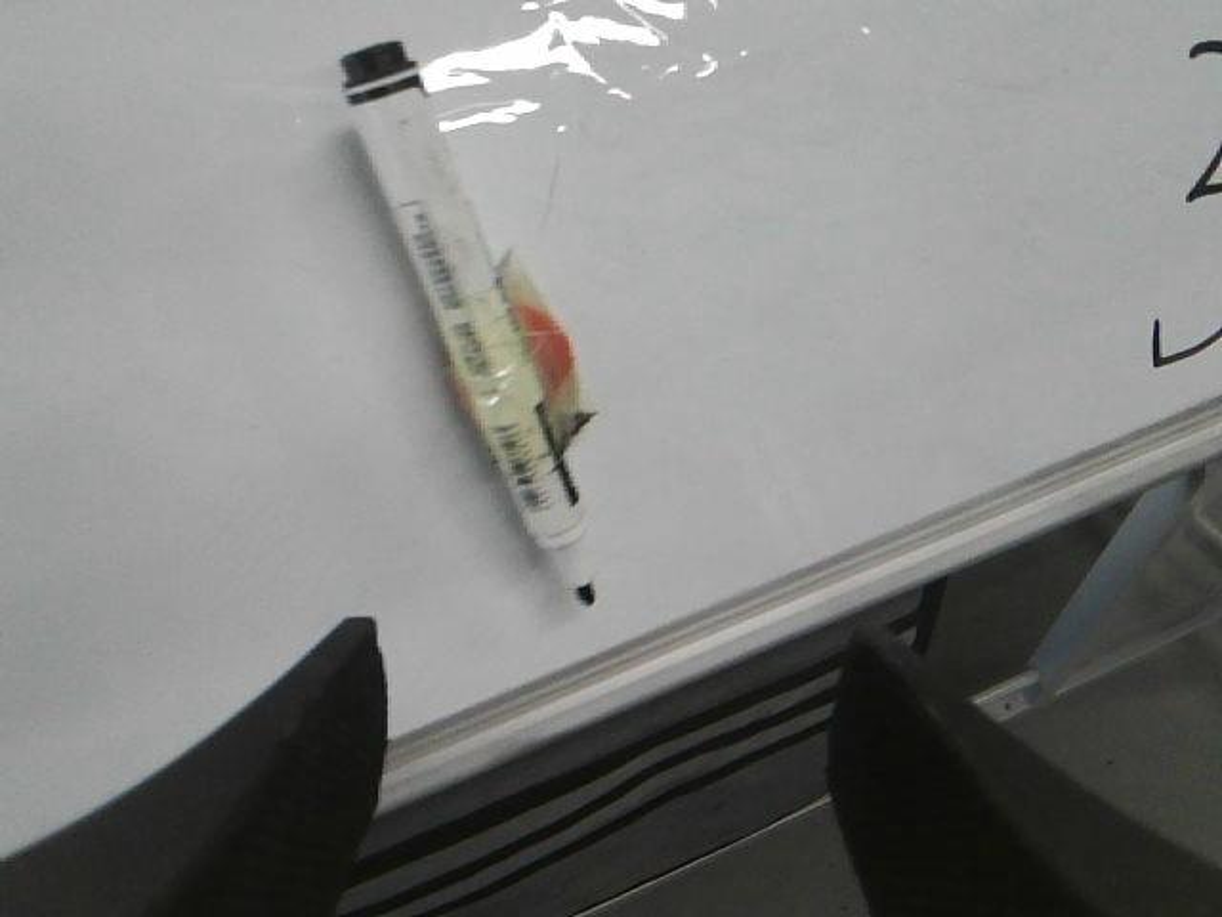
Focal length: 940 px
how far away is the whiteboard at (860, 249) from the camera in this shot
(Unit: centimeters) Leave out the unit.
24.4

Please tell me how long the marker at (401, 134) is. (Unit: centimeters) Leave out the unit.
13.5

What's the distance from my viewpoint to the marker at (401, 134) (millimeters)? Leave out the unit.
180

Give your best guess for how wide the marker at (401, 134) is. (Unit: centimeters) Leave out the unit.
1.6

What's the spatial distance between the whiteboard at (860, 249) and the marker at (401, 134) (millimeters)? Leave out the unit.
123

